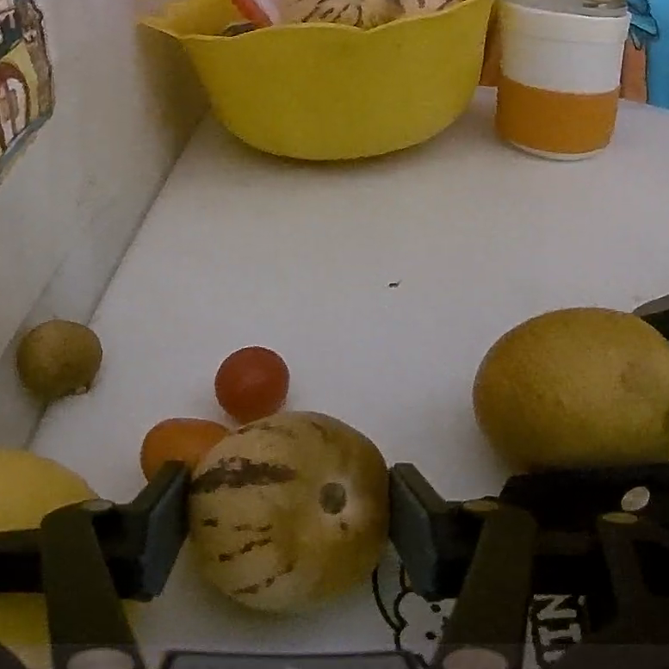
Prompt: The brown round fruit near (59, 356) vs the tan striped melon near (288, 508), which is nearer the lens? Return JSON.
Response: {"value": "tan striped melon"}

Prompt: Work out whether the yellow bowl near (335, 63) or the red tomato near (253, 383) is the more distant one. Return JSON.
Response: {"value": "yellow bowl"}

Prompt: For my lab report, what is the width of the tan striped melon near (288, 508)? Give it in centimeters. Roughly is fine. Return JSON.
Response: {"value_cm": 4}

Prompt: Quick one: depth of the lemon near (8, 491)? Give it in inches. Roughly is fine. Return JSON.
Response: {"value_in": 5}

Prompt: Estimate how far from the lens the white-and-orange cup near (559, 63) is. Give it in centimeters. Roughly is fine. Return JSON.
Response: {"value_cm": 32}

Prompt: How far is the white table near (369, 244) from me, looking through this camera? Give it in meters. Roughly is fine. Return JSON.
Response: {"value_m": 0.29}

